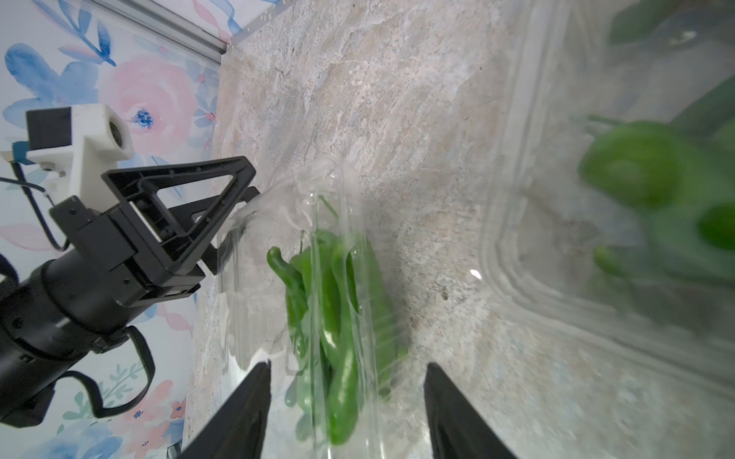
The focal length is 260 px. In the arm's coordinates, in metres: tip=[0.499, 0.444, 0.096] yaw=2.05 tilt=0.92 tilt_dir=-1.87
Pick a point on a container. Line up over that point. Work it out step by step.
Container: at (657, 314)
Spot straight below the gripper: (356, 376)
Offset right in the picture ≈ 0.082 m
Offset up in the picture ≈ 0.022 m
Picture right, in the arm's axes = (cos(yaw), sin(yaw)) = (cos(2.05), sin(2.05)) = (-0.461, 0.887)
Picture up, in the arm's axes = (-sin(yaw), cos(yaw)) = (-0.887, -0.461)
Move = offset right × picture right + offset up × picture up = 0.082 × (-0.461, 0.887) + 0.022 × (-0.887, -0.461) = (-0.057, 0.063) m
Target = tip + move = (0.499, 0.444) + (-0.057, 0.063) = (0.442, 0.507) m
Length of the move = √((-0.057)² + 0.063²) = 0.085 m
Lined up already (within 0.02 m)? 0.085 ≥ 0.02, so no
